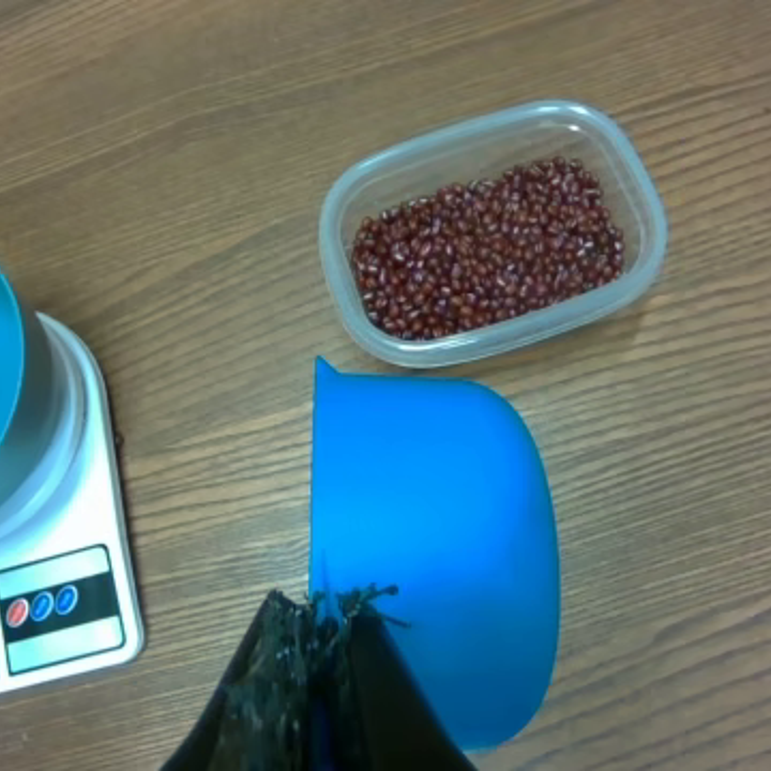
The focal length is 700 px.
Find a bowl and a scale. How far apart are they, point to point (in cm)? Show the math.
Bowl: pixel (467, 150), depth ≈ 36.3 cm
Scale: pixel (3, 600), depth ≈ 37.3 cm
Offset across the image ≈ 34.5 cm
Depth offset = 37.3 − 36.3 = 1.0 cm
Straight-line distance = √(offset across the image² + depth offset²) = √(34.5² + 1.0²) = 34.5 cm
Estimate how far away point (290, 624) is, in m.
0.081
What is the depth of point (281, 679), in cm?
6.8
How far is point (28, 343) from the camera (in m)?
0.326
